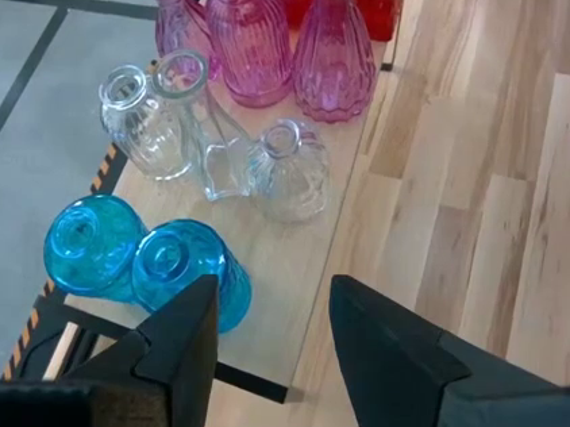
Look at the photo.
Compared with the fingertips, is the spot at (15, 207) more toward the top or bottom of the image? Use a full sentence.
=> The spot at (15, 207) is closer to the top edge than the fingertips.
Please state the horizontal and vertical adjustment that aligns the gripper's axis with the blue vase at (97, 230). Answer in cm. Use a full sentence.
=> Aligning the claw with the blue vase at (97, 230) in the gripper's frame takes 10.1 cm to the left and 4.6 cm down.
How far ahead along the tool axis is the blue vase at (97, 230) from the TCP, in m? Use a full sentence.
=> Counting only the direction the gripper points, the blue vase at (97, 230) is ahead of the jaw tips by 0.161 m.
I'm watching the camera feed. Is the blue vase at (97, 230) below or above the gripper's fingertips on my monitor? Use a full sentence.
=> The blue vase at (97, 230) appears above the gripper's fingertips in the photo.
